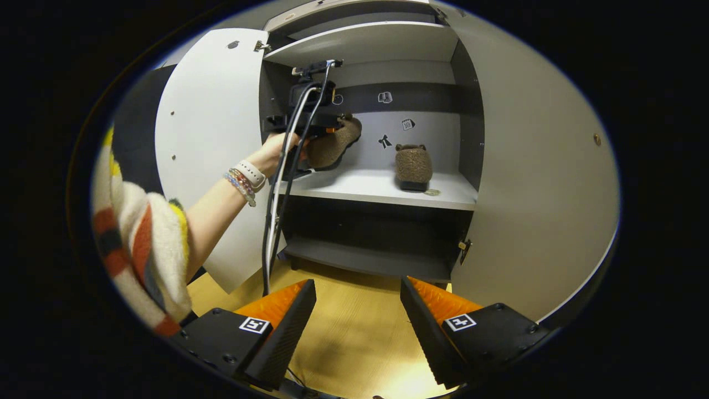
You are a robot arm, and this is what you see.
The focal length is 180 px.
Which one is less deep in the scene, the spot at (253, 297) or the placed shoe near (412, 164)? placed shoe near (412, 164)
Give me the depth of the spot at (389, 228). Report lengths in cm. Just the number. 53.9
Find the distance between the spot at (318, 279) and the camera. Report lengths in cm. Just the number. 49.6
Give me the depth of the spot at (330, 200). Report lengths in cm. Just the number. 66.9
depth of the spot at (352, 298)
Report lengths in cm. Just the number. 42.1
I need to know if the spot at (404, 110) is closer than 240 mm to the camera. no
